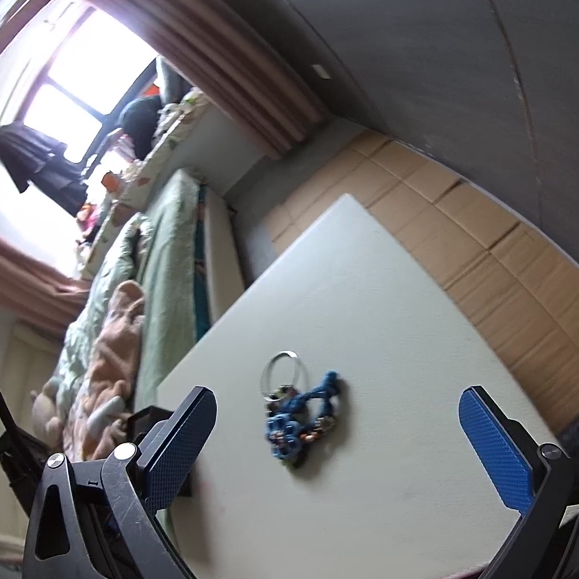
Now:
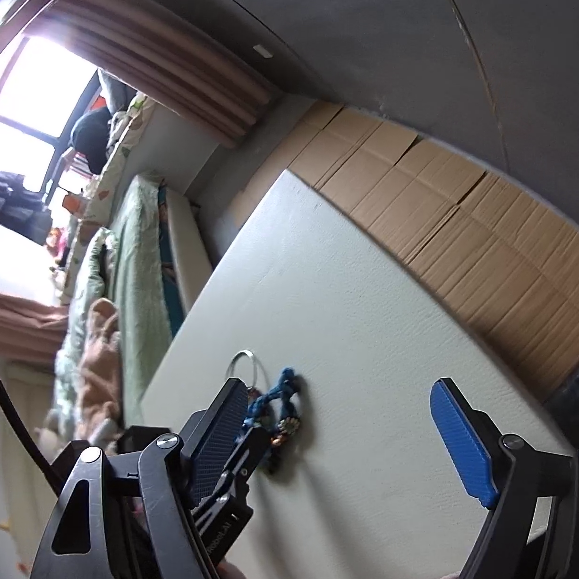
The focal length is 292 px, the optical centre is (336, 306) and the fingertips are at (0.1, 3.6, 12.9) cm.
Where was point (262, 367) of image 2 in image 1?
[305, 368]
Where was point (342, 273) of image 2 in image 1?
[394, 294]
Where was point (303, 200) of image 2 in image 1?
[362, 224]
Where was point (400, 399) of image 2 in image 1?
[433, 410]
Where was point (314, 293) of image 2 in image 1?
[365, 308]
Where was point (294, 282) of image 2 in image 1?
[346, 296]
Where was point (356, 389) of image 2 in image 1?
[394, 397]
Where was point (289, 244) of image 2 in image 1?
[343, 261]
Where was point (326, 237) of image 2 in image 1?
[381, 260]
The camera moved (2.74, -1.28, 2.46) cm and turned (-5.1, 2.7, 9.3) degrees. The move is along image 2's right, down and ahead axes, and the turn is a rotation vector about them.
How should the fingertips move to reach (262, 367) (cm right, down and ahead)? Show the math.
Same point in image 1: (305, 368)
Lens distortion: small
Corrected for the turn = (305, 368) rotated by (5.1, -2.7, -9.3) degrees = (300, 347)
Parallax in x = 300 - 262 = 38 px
Pixels from centre = 300 - 336 = -36 px
Depth = (focal length * move right - pixels from centre * move ahead) / parallax = (292 * 2.74 - (-36) * 2.46) / 38 = (800.08 - (-88.56)) / 38 = 888.64 / 38 = 23.4 cm
Right of the camera ≈ -6.1 cm
Down from the camera ≈ 5.1 cm
Offset = (right, down, depth) - fingertips = (-6.1, 5.1, 23.4) - (0.1, 3.6, 12.9) = (-6.2, 1.5, 10.5) cm
Between the fingers? no
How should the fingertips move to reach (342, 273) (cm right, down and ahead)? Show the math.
Same point in image 1: (394, 294)
Lens distortion: small
Corrected for the turn = (394, 294) rotated by (5.1, -2.7, -9.3) degrees = (376, 260)
Parallax in x = 376 - 342 = 34 px
Pixels from centre = 376 - 336 = 40 px
Depth = (focal length * move right - pixels from centre * move ahead) / parallax = (292 * 2.74 - 40 * 2.46) / 34 = (800.08 - 98.4) / 34 = 701.68 / 34 = 20.6 cm
Right of the camera = (x - centre x) * depth / focal length = (342 - 336) * 20.6 / 292 = 0.4 cm
Down from the camera = (y - centre y) * depth / focal length = (273 - 306) * 20.6 / 292 = -2.3 cm
Offset = (right, down, depth) - fingertips = (0.4, -2.3, 20.6) - (0.1, 3.6, 12.9) = (0.3, -5.9, 7.7) cm
Between the fingers? no
